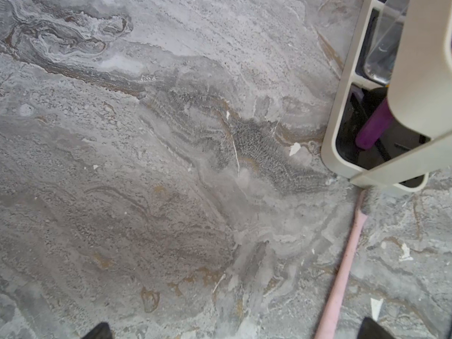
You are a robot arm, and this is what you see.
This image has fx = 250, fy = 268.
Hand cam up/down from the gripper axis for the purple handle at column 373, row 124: up
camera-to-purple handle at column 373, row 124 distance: 18.0 centimetres
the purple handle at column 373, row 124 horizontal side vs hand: right
